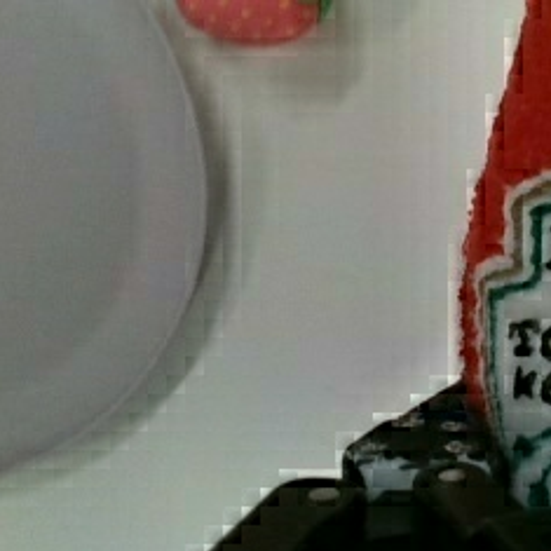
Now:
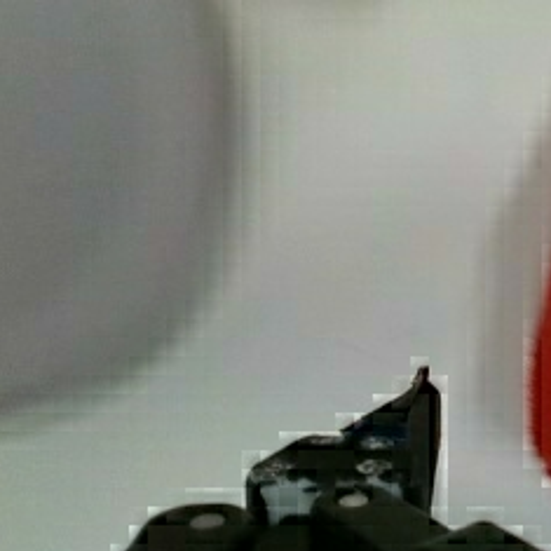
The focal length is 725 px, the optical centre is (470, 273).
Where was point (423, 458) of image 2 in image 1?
on the gripper
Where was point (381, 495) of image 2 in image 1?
on the gripper
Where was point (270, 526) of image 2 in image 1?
on the gripper
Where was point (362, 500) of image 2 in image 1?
on the gripper
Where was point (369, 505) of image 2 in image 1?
on the gripper
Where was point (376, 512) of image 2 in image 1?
on the gripper
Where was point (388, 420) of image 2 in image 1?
on the gripper
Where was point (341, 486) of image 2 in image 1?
on the gripper
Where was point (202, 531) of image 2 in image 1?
on the gripper
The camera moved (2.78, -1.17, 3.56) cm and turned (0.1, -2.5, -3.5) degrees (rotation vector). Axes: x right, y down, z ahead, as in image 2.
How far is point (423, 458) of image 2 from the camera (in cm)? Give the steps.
In image 1: it moves with the camera, so can't triangulate
Depth ≈ 12.7 cm
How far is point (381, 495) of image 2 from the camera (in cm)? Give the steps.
In image 1: it moves with the camera, so can't triangulate
Depth ≈ 10.3 cm
